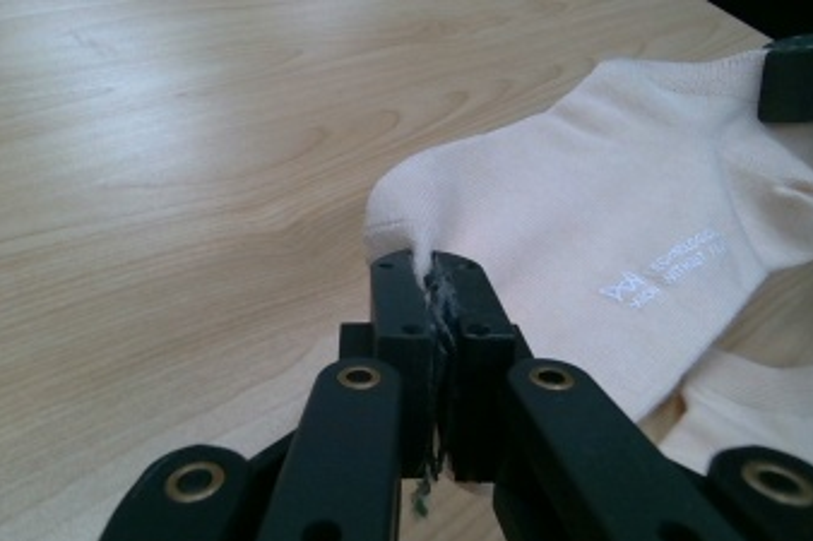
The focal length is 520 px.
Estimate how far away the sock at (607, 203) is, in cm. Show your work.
Actual size ≈ 7.6 cm
Endpoints: (534, 117), (717, 331)
Apparent size = √((717 - 534)² + (331 - 117)²) = 282 px
Distance from the camera = focal length · actual size / apparent size = 520 · 7.6 / 282 = 14.0 cm
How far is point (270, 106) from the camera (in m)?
0.242
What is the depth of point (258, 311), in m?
0.175
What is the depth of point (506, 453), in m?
0.075
